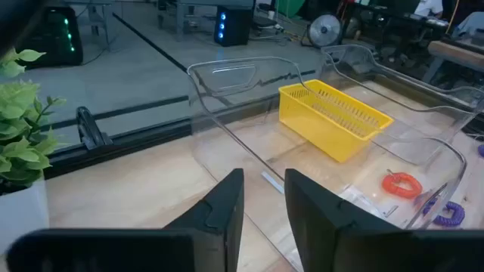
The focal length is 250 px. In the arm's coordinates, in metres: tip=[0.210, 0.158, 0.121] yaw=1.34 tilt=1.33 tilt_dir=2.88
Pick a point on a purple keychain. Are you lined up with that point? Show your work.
Purple keychain: pixel (448, 222)
Going straight down, the gripper lands: below the image
Gap right in the image ≈ 0.258 m
Gap up in the image ≈ 0.108 m
Image right, in the arm's axes = (cos(yaw), sin(yaw)) = (cos(1.34), sin(1.34)) = (0.229, 0.973)
Image up, in the arm's axes = (-sin(yaw), cos(yaw)) = (-0.973, 0.229)
Move = gap right · image right + gap up · image up = 0.258 · (0.229, 0.973) + 0.108 · (-0.973, 0.229) = (-0.046, 0.276) m
Target = tip + move = (0.210, 0.158) + (-0.046, 0.276) = (0.164, 0.434) m
Length of the move = √((-0.046)² + 0.276²) = 0.280 m
Lined up (within 0.02 m)? 0.280 ≥ 0.02, so no
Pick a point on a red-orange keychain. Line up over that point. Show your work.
Red-orange keychain: pixel (397, 177)
Going straight down, the gripper lands: below the image
Gap right in the image ≈ 0.231 m
Gap up in the image ≈ 0.177 m
Image right, in the arm's axes = (cos(yaw), sin(yaw)) = (cos(1.34), sin(1.34)) = (0.229, 0.973)
Image up, in the arm's axes = (-sin(yaw), cos(yaw)) = (-0.973, 0.229)
Move = gap right · image right + gap up · image up = 0.231 · (0.229, 0.973) + 0.177 · (-0.973, 0.229) = (-0.119, 0.265) m
Target = tip + move = (0.210, 0.158) + (-0.119, 0.265) = (0.091, 0.423) m
Length of the move = √((-0.119)² + 0.265²) = 0.290 m
Lined up before moving (within 0.02 m)? 0.290 ≥ 0.02, so no
